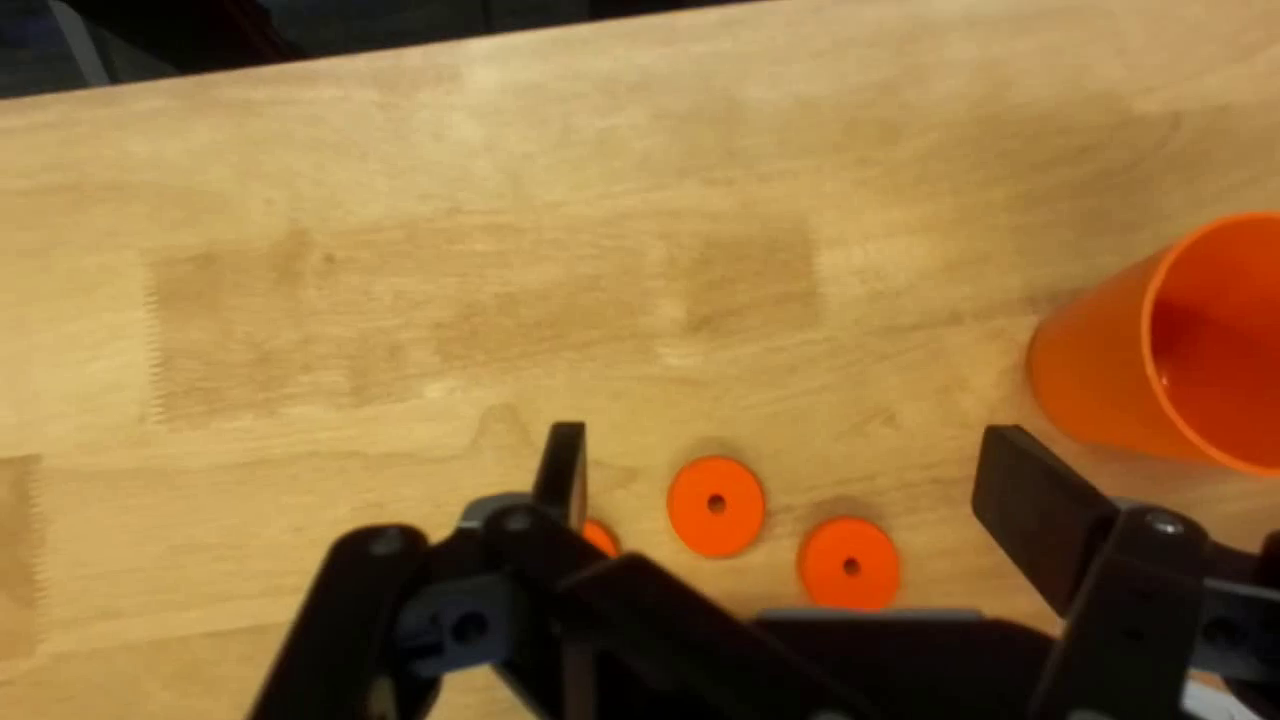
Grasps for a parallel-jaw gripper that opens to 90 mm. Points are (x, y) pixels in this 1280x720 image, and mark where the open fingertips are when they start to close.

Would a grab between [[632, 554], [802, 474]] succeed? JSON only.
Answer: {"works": true}

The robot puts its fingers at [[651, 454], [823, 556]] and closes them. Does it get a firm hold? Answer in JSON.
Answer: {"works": false, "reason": "blocked"}

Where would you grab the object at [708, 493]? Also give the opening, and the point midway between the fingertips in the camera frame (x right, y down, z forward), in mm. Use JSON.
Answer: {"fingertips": [[668, 567], [756, 442]], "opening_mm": 59, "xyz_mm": [27, 55, 285]}

